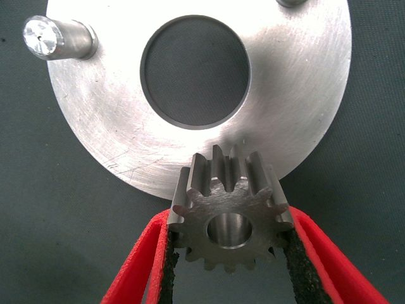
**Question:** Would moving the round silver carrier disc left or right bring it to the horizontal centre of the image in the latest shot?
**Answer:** left

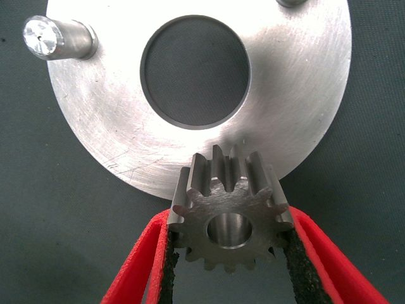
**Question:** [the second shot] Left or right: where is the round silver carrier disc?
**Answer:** right

